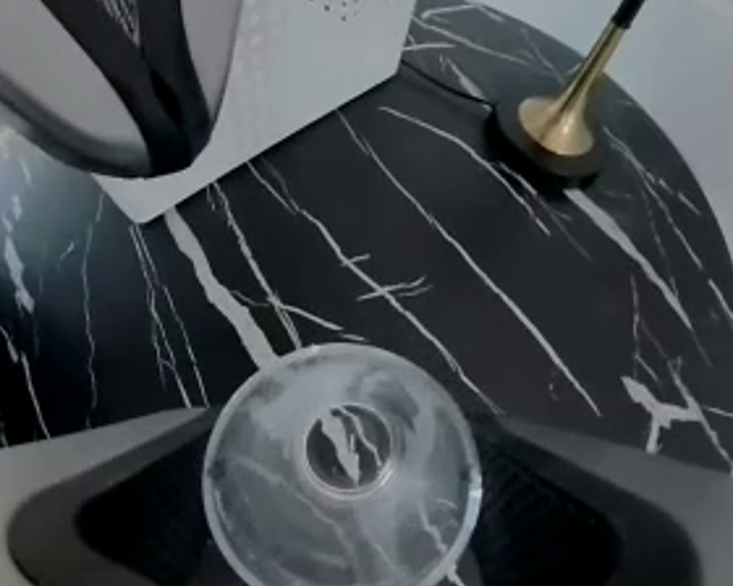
How far is the spot at pixel column 218, row 202 from me, looking through this camera?
(a) 12.0 cm
(b) 31.3 cm
(c) 19.4 cm
(d) 50.6 cm
b

Find the distance between the spot at pixel column 647, row 283 and the camera.
(a) 51.2 cm
(b) 21.2 cm
(c) 32.9 cm
c

The spot at pixel column 276, row 87 is how far from the camera?
(a) 27.7 cm
(b) 14.6 cm
(c) 52.5 cm
(d) 99.6 cm
a

Is the spot at pixel column 320, row 181 set back farther from the camera than the spot at pixel column 564, row 422?
(a) No
(b) Yes
b

If you stretched a string from the spot at pixel column 582, row 372 straight to the spot at pixel column 320, row 181, how long would it be?
(a) 42.1 cm
(b) 26.7 cm
b

What's the range from the camera to the spot at pixel column 181, row 262?
(a) 16.1 cm
(b) 29.0 cm
(c) 52.5 cm
b

Let me know the depth of the spot at pixel column 582, row 372.
(a) 29.3 cm
(b) 56.4 cm
a

